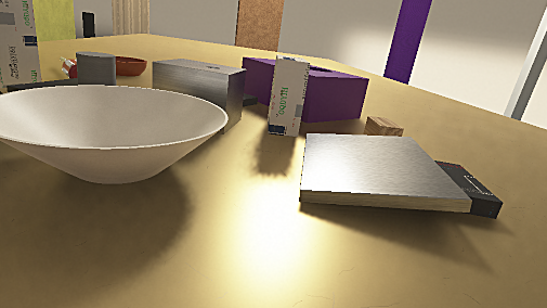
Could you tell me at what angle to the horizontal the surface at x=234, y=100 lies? 90 deg
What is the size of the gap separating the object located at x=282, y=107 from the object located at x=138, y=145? 6.9 cm
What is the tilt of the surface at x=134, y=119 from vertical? 47 deg
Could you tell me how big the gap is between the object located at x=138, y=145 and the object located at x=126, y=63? 23.1 cm
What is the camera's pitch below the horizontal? 22 deg
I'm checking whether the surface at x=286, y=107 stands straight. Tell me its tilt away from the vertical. 0 deg
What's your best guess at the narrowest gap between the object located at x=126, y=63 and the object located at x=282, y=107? 23.2 cm
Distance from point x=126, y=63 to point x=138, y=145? 26.9 cm
